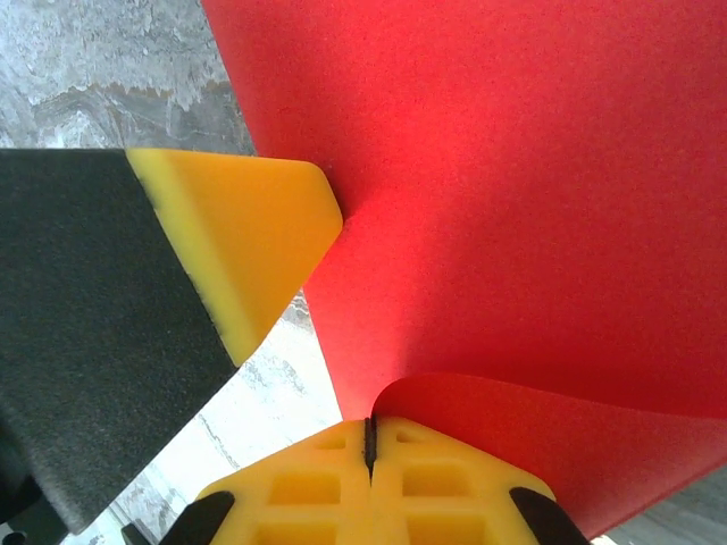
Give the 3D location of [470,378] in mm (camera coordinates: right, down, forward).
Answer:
(19, 19, 81)

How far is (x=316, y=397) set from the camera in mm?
126

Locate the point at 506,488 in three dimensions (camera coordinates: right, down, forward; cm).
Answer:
(2.0, 3.1, 6.3)

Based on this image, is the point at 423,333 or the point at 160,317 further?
the point at 423,333

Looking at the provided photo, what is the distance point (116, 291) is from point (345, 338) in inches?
2.15

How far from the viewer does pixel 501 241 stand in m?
0.071

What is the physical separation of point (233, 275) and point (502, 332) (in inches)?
1.79

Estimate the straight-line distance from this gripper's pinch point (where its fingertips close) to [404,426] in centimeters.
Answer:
1.3

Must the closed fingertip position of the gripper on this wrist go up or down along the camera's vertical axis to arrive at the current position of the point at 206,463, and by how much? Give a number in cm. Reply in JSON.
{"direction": "down", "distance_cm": 5.6}

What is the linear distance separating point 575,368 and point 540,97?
0.041 m

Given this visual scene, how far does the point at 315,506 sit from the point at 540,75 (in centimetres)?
6.6

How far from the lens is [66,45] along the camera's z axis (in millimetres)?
176

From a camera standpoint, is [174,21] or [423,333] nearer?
[423,333]

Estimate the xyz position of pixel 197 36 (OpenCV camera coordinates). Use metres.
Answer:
(-0.043, -0.061, 0.113)

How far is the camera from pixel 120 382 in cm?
6.3

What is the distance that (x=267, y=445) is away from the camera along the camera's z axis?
0.157 meters

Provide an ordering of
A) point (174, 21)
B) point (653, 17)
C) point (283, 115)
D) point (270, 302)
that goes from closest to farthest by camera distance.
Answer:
1. point (653, 17)
2. point (270, 302)
3. point (283, 115)
4. point (174, 21)

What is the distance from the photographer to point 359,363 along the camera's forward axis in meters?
0.105

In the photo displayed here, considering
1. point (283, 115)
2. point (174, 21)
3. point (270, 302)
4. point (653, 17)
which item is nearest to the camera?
point (653, 17)

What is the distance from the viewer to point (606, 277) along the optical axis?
0.204 feet

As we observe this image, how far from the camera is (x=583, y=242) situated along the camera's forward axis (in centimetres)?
6.3

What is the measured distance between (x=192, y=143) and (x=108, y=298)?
3.25 inches

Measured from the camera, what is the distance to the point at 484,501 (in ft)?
0.198

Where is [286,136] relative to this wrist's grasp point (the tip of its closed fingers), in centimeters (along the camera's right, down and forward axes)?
(-1.8, -6.6, 0.5)

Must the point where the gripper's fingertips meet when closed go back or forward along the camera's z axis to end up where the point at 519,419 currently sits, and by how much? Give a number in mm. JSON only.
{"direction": "back", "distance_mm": 19}

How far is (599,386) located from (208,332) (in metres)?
0.060

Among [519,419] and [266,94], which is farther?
[266,94]
